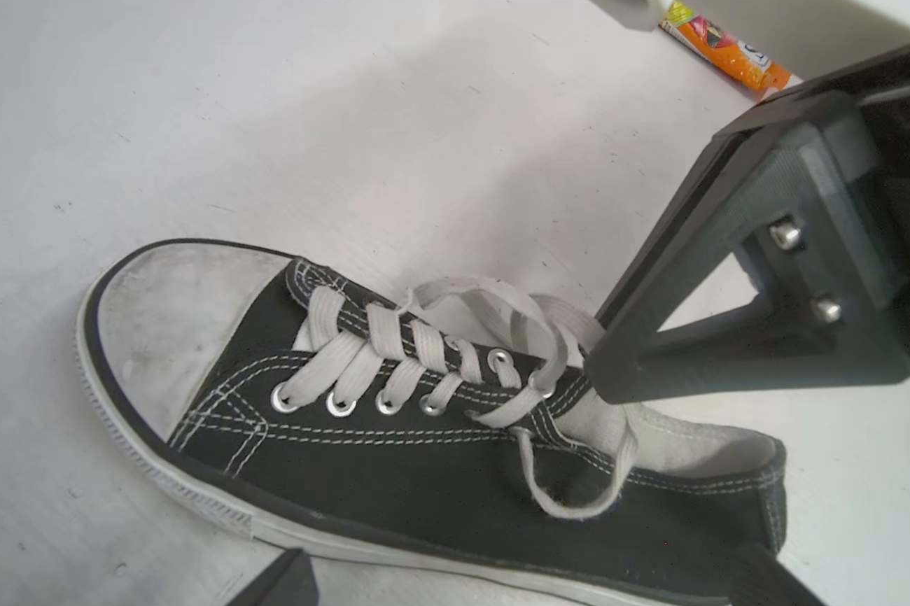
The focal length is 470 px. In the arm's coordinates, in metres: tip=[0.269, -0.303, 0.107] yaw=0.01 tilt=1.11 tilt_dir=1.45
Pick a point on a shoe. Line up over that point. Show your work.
Shoe: at (407, 479)
Where the gripper would land: (429, 592)
Gap right in the picture: about -0.013 m
Gap up in the picture: about 0.030 m
Picture right, in the arm's axes = (cos(yaw), sin(yaw)) = (cos(0.01), sin(0.01)) = (1.000, 0.010)
Picture up, in the arm's axes = (-sin(yaw), cos(yaw)) = (-0.010, 1.000)
Move = gap right * picture right + gap up * picture up = -0.013 * (1.000, 0.010) + 0.030 * (-0.010, 1.000) = (-0.013, 0.030) m
New position = tip + move = (0.269, -0.303) + (-0.013, 0.030) = (0.256, -0.273) m
Length of the move = sqrt((-0.013)^2 + 0.030^2) = 0.033 m
Lined up before moving (within 0.02 m)? 0.033 >= 0.02, so no
